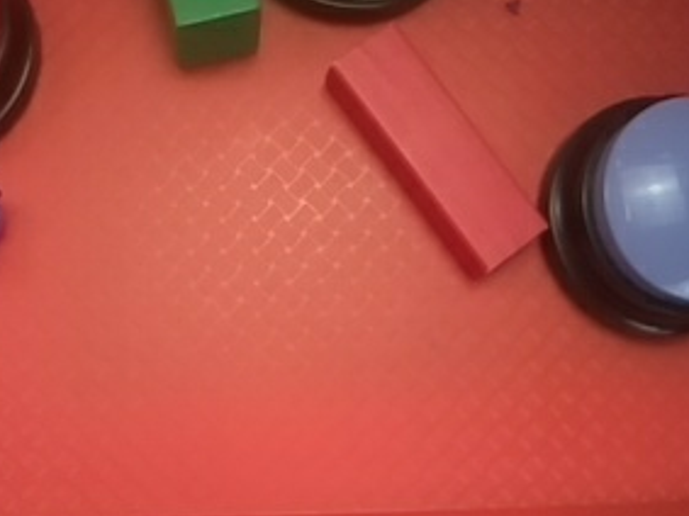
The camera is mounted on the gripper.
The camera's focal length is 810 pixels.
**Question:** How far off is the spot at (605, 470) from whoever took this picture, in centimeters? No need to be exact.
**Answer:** 30 cm.

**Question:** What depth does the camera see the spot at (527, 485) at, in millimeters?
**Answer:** 291 mm.

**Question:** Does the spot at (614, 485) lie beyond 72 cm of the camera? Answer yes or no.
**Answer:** No.

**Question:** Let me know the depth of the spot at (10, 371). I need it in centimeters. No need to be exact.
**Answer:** 27 cm.

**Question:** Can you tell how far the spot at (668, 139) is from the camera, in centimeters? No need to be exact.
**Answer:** 29 cm.

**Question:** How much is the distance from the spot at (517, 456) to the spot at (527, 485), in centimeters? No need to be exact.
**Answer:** 1 cm.

